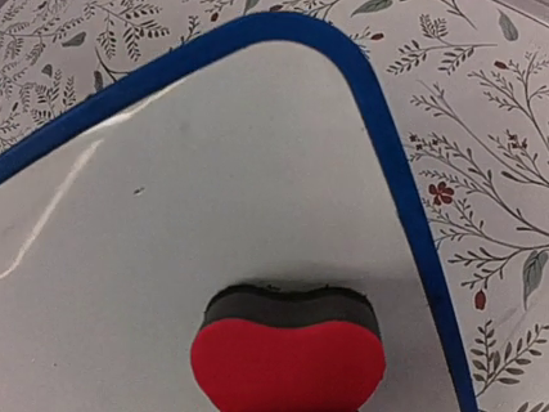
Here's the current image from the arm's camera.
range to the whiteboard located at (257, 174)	8.4 cm.
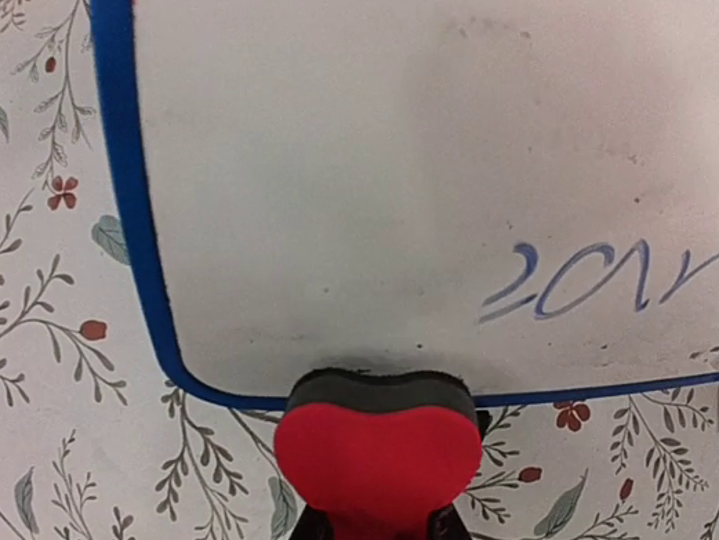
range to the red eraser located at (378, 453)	7.9 cm.
